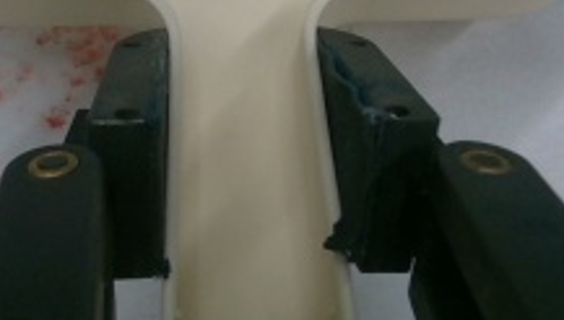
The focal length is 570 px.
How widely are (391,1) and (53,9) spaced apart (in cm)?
6.3

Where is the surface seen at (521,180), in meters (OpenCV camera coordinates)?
(0.029, 0.002, 0.073)

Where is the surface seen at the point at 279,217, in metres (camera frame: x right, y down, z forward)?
(-0.001, 0.010, 0.102)

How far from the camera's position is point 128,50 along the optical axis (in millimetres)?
92

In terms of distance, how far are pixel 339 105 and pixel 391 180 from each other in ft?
0.05

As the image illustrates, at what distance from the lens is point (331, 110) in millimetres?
92

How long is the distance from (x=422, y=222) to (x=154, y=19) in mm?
57

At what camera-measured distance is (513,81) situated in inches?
5.91

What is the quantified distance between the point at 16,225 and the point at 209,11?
0.06 m

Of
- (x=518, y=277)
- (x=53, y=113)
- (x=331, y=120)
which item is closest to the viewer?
(x=518, y=277)

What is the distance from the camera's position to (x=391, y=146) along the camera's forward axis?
0.255 ft

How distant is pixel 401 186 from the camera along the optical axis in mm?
80

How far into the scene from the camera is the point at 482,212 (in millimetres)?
67

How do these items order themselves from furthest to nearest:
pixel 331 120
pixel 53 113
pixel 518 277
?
pixel 53 113, pixel 331 120, pixel 518 277

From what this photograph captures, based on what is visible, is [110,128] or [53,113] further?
[53,113]

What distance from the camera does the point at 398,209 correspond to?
0.266 ft

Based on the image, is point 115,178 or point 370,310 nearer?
point 115,178

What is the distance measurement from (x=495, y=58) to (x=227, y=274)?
9.4 cm

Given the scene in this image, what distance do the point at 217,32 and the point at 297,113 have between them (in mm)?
22

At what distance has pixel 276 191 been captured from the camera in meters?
0.10

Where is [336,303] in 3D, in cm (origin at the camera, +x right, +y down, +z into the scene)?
(0.9, 2.4, 9.8)

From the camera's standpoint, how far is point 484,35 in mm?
151
